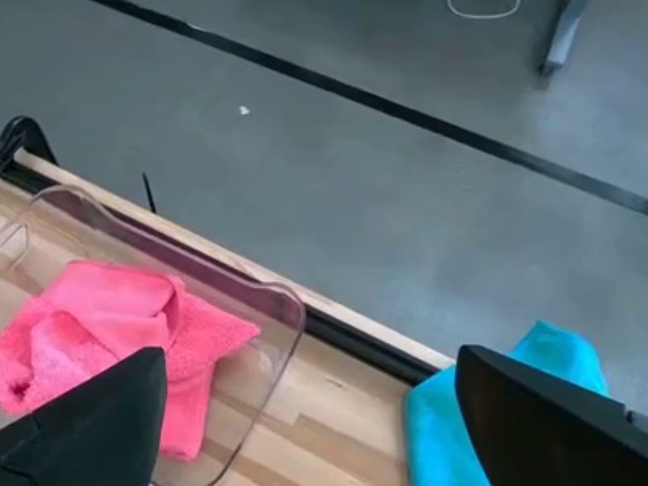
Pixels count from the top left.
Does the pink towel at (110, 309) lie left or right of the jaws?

My answer: left.

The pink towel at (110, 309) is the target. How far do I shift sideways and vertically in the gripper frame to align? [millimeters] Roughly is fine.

Move the gripper 141 mm left and 119 mm down.

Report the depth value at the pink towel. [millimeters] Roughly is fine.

It's 431 mm away.

